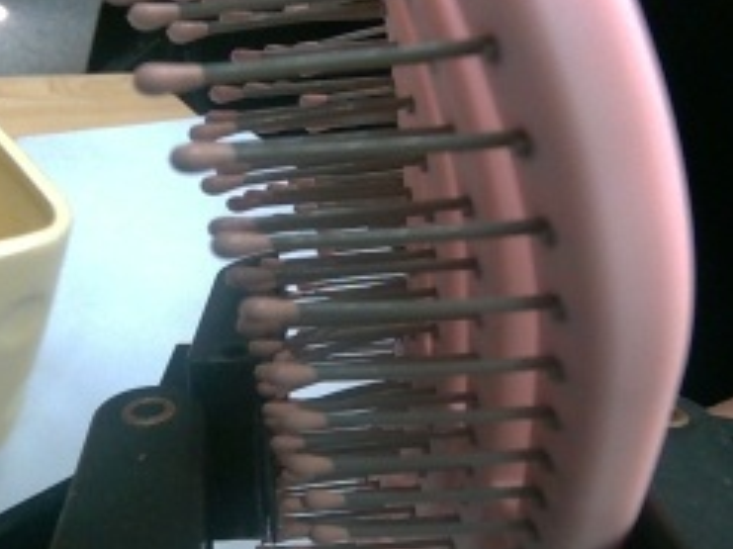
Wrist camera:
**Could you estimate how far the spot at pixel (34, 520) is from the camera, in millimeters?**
63 millimeters.

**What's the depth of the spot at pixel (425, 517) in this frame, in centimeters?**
7.4 centimeters.

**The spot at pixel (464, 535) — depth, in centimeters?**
7.2 centimeters.

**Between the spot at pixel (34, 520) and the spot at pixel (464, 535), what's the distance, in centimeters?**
4.6 centimeters.

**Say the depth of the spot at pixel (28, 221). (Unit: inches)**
7.6 inches.

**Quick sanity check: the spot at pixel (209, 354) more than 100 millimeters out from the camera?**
No.

